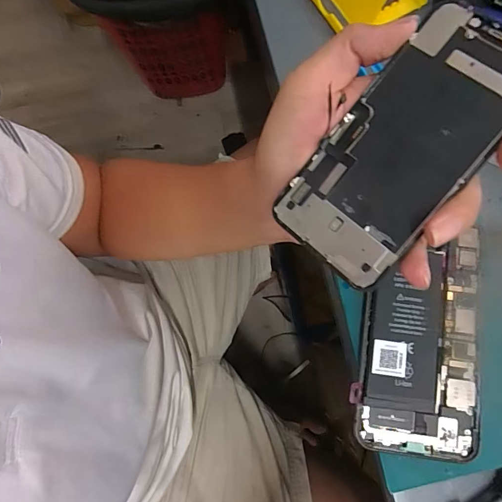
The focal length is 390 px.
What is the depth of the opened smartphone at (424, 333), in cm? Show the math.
Opposite edges: (463, 235), (462, 462)
Real size parallel to the image plane ≈ 14.3 cm
Size in pixels = √((463 − 462)² + (462 − 235)²) = 227 px
Distance from the camera = focal length × real size ÷ size in pixels = 390 × 14.3 ÷ 227 = 24.6 cm
